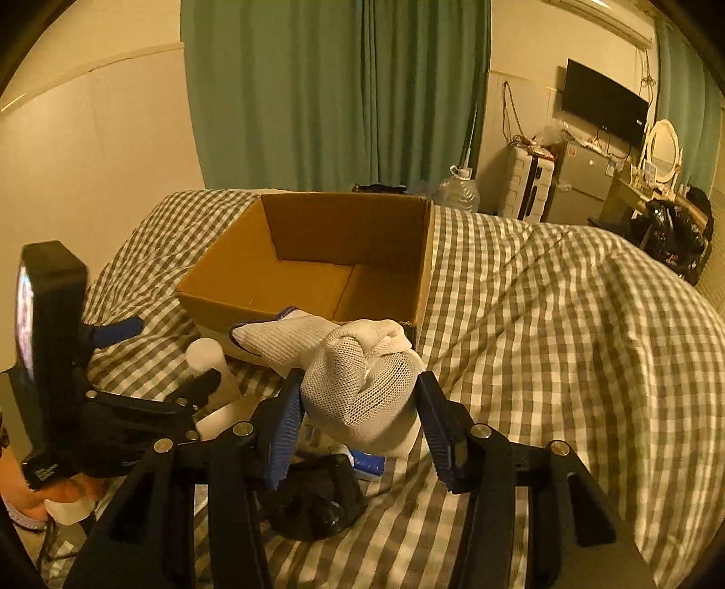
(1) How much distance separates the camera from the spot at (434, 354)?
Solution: 29.1 cm
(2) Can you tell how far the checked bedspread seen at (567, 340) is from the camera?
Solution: 21.2 cm
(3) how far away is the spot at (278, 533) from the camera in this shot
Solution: 14.3 cm
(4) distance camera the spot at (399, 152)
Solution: 203.5 cm
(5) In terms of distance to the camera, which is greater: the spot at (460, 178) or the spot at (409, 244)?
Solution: the spot at (460, 178)
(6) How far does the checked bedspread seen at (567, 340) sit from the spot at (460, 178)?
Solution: 148.3 cm
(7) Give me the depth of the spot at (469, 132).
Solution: 172.9 cm
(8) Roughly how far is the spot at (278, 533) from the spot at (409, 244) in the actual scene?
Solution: 33.2 cm
